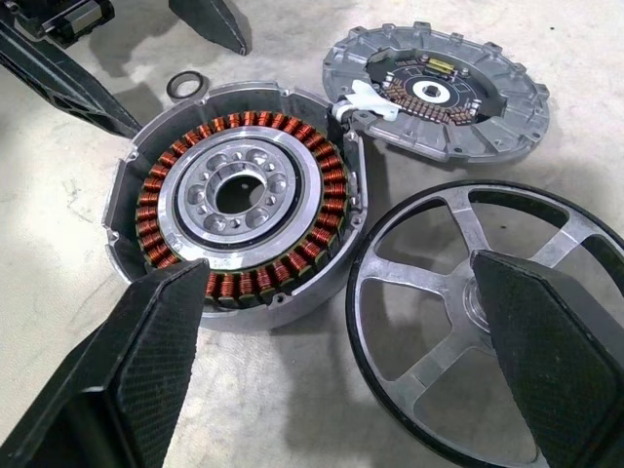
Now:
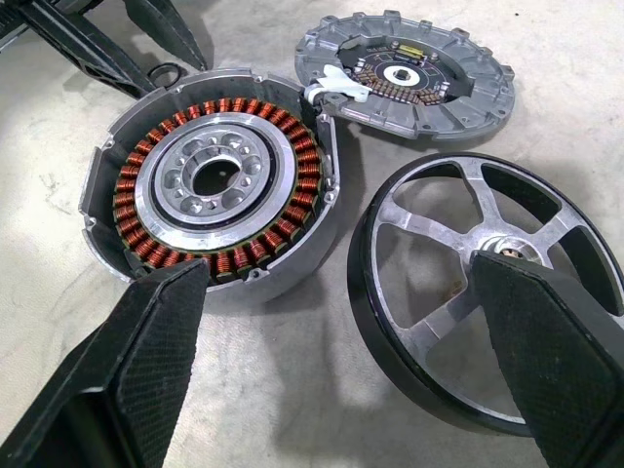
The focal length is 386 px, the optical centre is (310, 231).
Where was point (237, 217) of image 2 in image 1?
[261, 238]
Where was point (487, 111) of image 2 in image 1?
[521, 134]
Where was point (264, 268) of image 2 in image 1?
[289, 293]
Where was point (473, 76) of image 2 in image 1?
[506, 94]
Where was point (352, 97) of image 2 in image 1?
[381, 116]
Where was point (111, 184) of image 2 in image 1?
[134, 197]
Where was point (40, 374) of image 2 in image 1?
hidden
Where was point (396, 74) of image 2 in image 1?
[425, 90]
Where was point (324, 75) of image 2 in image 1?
[352, 91]
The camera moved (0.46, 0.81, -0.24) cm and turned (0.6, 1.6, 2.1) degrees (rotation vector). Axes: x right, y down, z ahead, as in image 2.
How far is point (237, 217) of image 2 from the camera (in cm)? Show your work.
Match in image 1: (261, 238)
Lens distortion: small
Corrected for the turn = (261, 238) rotated by (-0.6, -1.6, -2.1) degrees = (250, 244)
Disparity in y = 244 - 217 = 27 px
Pixels from centre = 244 - 231 = 13 px
Depth = (focal length · move down - pixels from centre · move ahead) / disparity = (386 · 0.81 - 13 · (-0.24)) / 27 = (312.66 - (-3.12)) / 27 = 315.78 / 27 = 11.7 cm
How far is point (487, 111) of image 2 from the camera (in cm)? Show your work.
Match in image 1: (521, 134)
Lens distortion: small
Corrected for the turn = (521, 134) rotated by (-0.6, -1.6, -2.1) degrees = (503, 132)
Disparity in y = 132 - 111 = 21 px
Pixels from centre = 132 - 231 = -99 px
Depth = (focal length · move down - pixels from centre · move ahead) / disparity = (386 · 0.81 - (-99) · (-0.24)) / 21 = (312.66 - 23.76) / 21 = 288.9 / 21 = 13.8 cm
